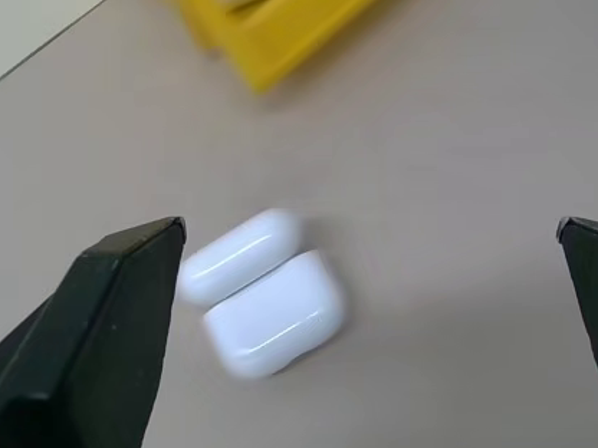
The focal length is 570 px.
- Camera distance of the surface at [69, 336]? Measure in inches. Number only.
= 2.5
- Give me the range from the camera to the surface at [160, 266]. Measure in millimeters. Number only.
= 89
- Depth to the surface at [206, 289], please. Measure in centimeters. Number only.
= 21.4
